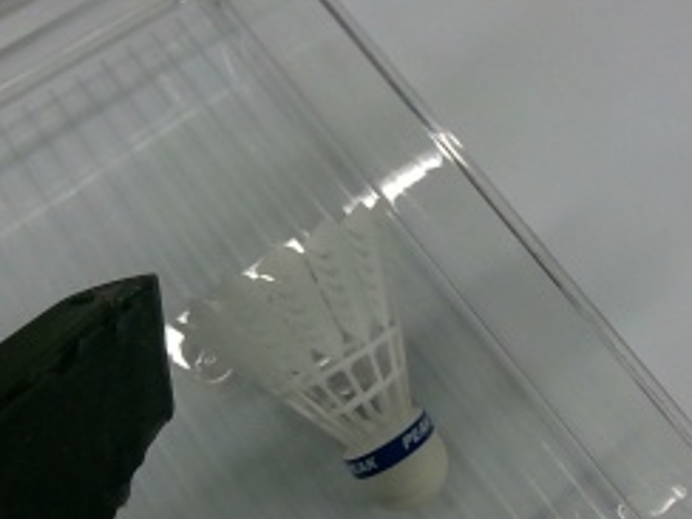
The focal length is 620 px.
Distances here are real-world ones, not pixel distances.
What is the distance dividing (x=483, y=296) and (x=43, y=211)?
0.498 ft

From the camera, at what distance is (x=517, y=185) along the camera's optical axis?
211 millimetres

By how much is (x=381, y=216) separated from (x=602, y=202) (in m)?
0.077

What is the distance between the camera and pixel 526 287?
0.200m

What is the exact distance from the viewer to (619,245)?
0.202 metres

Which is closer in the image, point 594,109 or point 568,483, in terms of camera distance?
point 568,483

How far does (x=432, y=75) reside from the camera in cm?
22.6

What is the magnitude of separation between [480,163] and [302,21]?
87mm

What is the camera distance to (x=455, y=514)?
0.594 ft

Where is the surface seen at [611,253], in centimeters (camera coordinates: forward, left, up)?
(20.1, -9.0, 0.2)

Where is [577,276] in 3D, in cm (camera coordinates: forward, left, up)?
(20.0, -7.8, -0.6)

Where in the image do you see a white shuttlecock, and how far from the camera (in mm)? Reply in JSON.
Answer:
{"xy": [361, 375], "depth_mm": 193}

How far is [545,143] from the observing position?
0.215m

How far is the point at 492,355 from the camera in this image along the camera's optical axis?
19.4 cm

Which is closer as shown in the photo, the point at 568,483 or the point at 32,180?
the point at 568,483

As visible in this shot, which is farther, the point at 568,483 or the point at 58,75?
the point at 58,75

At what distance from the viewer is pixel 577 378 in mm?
190

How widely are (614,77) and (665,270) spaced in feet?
0.248
